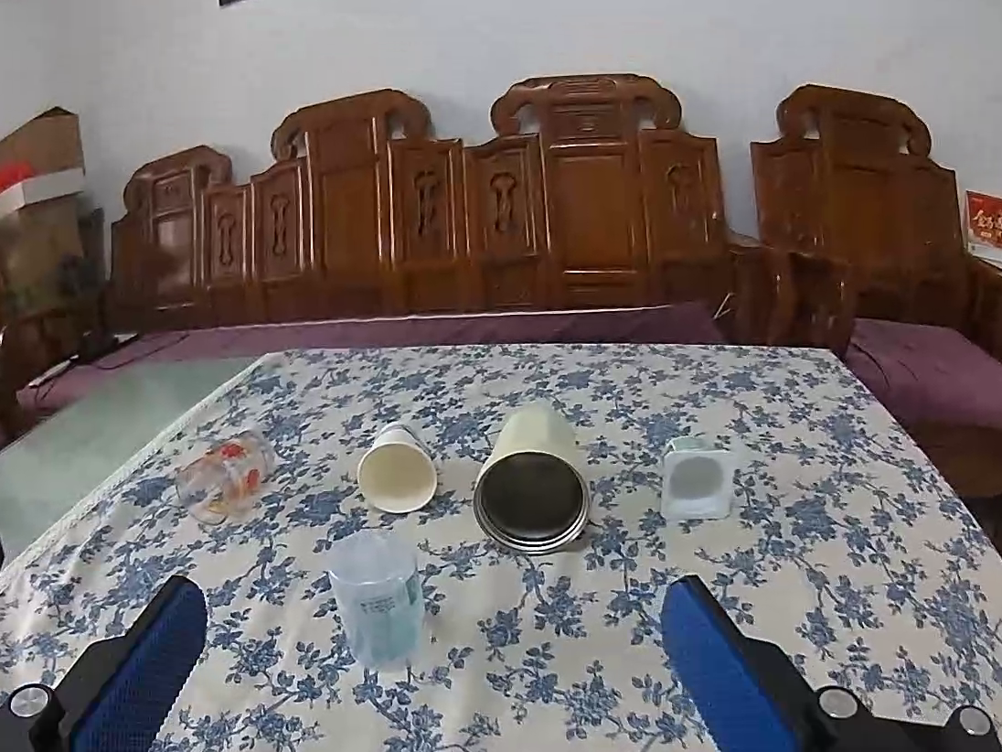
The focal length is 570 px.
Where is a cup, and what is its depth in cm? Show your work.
Location: (380, 608)
Opposite edges: (337, 605), (423, 593)
Size in pixels = √((423 - 337)² + (605 - 593)²) = 87 px
True size ≈ 5.5 cm
Depth = focal length × true size / size in pixels = 570 × 5.5 / 87 = 36.0 cm
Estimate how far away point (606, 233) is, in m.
1.399
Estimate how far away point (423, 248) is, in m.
1.559
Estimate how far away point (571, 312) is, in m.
1.424
